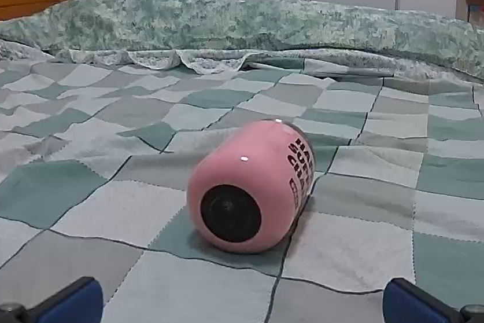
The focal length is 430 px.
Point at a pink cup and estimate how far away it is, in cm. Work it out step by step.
Pixel: (251, 184)
Opposite edges: (218, 146), (292, 232)
Size in the image = sqrt((292 - 218)^2 + (232 - 146)^2) = 113 px
Real size ≈ 8.0 cm
Distance = focal length * real size / size in the image = 430 * 8.0 / 113 = 30.4 cm
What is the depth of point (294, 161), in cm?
31.7
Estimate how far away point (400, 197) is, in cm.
38.9
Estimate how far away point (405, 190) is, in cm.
40.3
